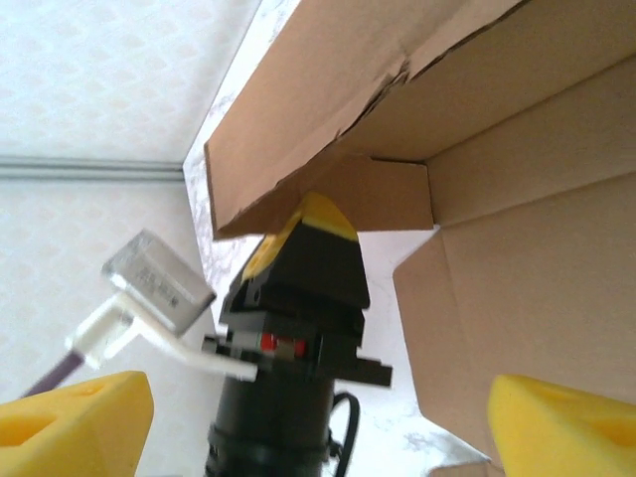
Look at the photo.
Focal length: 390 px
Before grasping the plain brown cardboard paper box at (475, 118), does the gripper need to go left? no
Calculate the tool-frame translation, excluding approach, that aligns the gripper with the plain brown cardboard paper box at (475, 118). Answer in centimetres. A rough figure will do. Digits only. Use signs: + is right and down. 8, -4
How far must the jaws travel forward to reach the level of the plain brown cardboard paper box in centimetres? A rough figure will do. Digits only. 15
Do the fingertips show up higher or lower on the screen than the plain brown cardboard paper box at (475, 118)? lower
